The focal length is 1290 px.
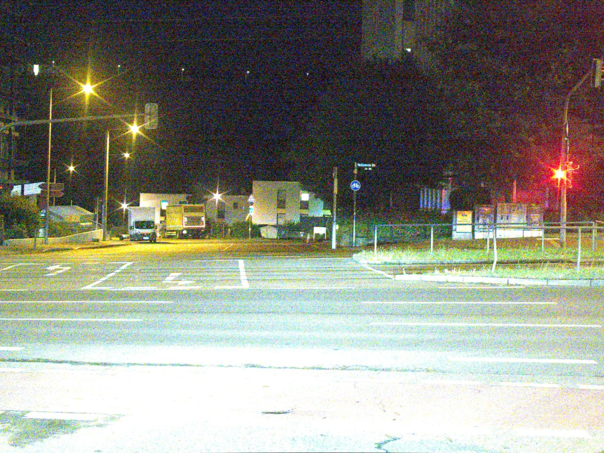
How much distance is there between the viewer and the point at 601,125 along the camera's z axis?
203 ft

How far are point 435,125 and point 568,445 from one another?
5082 cm

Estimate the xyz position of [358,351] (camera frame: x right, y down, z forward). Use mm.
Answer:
(623, 1361, 14173)

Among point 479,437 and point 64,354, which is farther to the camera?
point 64,354

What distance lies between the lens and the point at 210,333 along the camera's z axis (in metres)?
15.8

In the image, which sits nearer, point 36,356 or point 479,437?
point 479,437

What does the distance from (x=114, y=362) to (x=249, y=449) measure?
473 cm

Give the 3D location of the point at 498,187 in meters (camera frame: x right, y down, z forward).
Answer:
(9.65, -1.92, 63.24)

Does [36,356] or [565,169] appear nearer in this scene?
[36,356]

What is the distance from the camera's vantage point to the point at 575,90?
52331 mm

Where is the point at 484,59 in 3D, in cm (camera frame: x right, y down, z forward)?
(764, -695, 5409)

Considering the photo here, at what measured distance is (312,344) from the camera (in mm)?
14698

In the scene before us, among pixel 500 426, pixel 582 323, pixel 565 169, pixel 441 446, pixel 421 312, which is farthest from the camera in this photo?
pixel 565 169

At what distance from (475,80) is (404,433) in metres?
55.2

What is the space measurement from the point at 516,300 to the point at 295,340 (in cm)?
648

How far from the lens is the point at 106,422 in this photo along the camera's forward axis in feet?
30.8

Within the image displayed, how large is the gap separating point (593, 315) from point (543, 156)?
107 ft

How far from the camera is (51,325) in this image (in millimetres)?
16436

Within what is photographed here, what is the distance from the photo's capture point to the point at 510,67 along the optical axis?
54035 millimetres

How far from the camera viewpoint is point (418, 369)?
12714mm

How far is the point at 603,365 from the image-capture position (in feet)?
43.5

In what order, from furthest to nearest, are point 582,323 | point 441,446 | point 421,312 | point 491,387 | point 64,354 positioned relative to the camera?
1. point 421,312
2. point 582,323
3. point 64,354
4. point 491,387
5. point 441,446

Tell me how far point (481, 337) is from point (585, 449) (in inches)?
278
